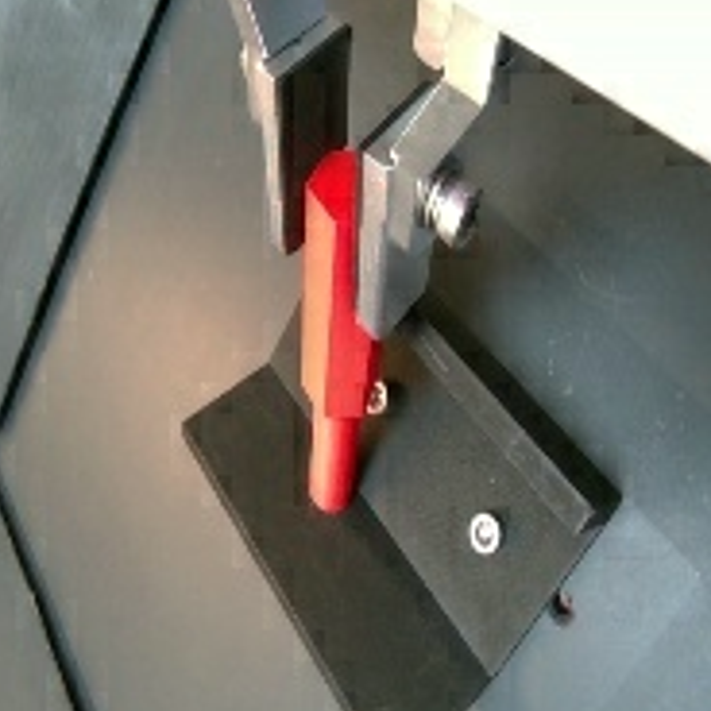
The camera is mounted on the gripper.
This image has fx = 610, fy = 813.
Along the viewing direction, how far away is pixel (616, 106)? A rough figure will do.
~189 millimetres.
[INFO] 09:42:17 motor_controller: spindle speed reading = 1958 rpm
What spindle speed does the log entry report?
1958 rpm
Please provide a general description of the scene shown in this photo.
A metal two-fingered gripper is positioned around a red, rod-like part with a faceted upper section and a narrower round lower end. Beneath it is a black, angled fixture with light-coloured screws, set on a dark grey surface. A pale object occupies the upper right corner.
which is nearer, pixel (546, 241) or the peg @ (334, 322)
The peg @ (334, 322).
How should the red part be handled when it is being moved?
It should be gripped firmly by the flat sides of its faceted upper section and kept clear of the black fixture's edges.
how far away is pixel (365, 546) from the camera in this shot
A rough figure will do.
~204 millimetres.
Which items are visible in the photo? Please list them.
Gripper fingers, red peg, black fixture, screws
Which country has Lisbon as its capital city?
Lisbon is the capital city of Portugal.
